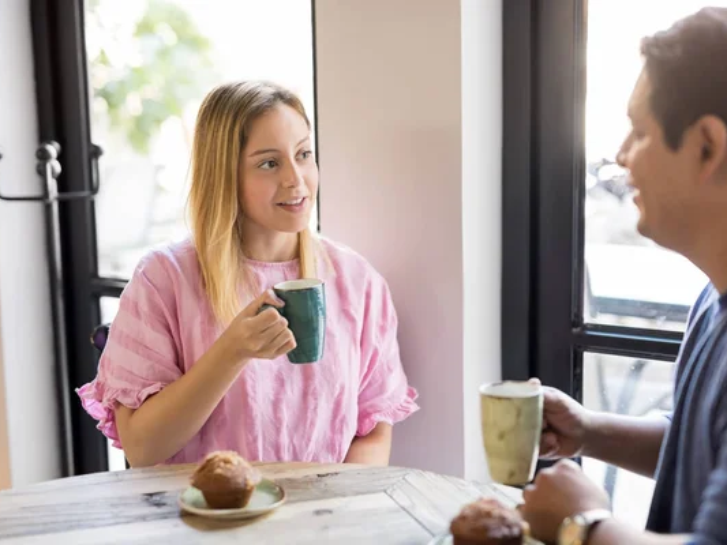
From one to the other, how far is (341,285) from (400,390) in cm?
25

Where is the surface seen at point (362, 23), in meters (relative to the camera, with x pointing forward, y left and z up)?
(1.99, 0.00, 0.52)

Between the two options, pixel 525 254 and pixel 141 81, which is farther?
pixel 141 81

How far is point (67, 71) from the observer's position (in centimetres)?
274

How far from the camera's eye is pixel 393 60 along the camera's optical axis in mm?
1956

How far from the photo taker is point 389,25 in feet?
6.40

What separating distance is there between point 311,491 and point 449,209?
0.69 meters

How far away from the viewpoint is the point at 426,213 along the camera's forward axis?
6.43 feet

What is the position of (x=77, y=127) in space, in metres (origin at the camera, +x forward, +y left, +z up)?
(2.76, 0.82, 0.42)

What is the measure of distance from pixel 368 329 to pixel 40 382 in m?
1.31

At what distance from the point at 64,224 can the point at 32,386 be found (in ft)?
1.59

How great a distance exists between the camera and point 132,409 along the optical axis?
1805 millimetres

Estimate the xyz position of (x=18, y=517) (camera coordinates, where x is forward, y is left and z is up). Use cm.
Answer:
(140, 50, -36)

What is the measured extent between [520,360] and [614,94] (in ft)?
1.94

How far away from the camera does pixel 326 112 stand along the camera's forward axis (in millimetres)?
2091

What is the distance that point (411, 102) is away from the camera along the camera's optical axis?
1944 millimetres

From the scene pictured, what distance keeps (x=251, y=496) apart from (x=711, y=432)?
2.26ft

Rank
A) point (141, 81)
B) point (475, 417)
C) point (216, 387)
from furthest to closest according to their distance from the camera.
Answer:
point (141, 81)
point (475, 417)
point (216, 387)

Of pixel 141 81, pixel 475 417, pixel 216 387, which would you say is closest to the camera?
pixel 216 387

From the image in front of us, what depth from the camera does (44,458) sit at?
2.86 meters

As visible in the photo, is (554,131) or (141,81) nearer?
(554,131)

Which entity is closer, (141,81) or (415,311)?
(415,311)

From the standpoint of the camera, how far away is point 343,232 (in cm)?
212
